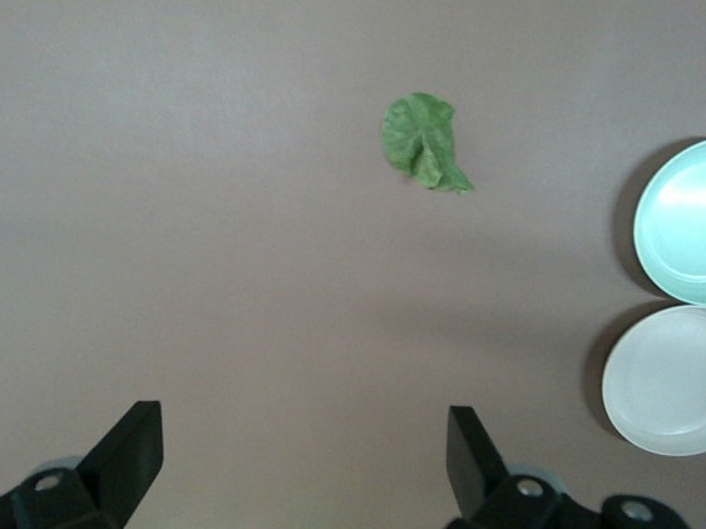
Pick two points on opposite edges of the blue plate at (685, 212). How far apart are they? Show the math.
Physical size ≈ 17.9 cm
Edge pixels: (683, 151), (683, 301)
Apparent size = 301 - 151 = 150 px
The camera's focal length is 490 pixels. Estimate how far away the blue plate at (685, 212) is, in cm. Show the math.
Distance = focal length · physical size / apparent size = 490 · 17.9 / 150 = 58.5 cm
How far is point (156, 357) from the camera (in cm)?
63.5
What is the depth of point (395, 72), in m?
0.56
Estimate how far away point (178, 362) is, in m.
0.64
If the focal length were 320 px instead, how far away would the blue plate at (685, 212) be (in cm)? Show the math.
Distance = focal length · physical size / apparent size = 320 · 17.9 / 150 = 38.2 cm
